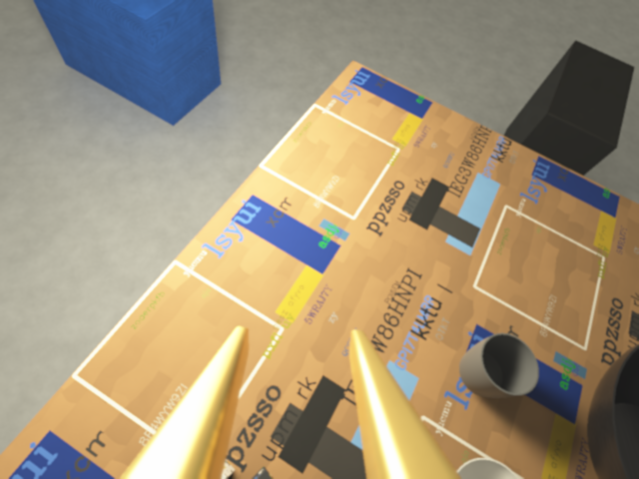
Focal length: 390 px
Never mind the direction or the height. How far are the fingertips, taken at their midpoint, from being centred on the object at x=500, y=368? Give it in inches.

9.4

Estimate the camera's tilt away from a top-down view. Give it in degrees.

29

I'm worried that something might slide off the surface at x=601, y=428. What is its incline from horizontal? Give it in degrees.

75

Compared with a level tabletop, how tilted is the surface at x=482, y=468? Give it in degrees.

49

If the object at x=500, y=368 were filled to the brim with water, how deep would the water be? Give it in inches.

2.2

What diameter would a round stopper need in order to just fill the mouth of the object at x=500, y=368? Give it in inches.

2.2

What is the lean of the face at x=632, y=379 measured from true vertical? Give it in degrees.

38

